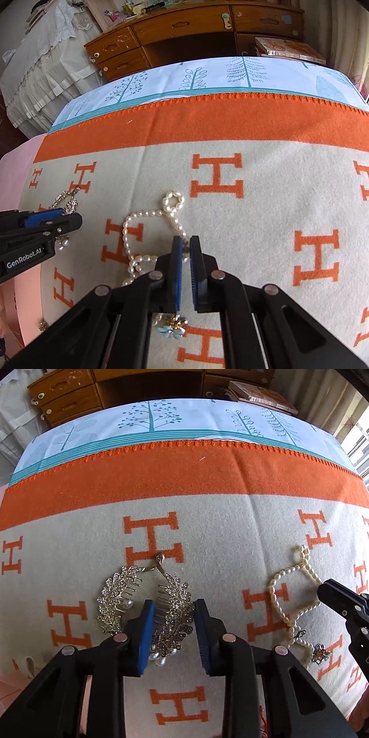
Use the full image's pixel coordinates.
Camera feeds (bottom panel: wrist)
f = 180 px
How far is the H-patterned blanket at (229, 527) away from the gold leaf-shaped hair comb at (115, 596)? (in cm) 10.8 cm
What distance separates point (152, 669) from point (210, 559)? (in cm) 10.0 cm
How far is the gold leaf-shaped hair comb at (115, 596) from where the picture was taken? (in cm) 12.6 cm
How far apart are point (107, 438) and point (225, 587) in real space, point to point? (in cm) 21.4 cm
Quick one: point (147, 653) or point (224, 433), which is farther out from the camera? Point (224, 433)
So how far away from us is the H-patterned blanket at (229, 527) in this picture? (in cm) 14.3 cm
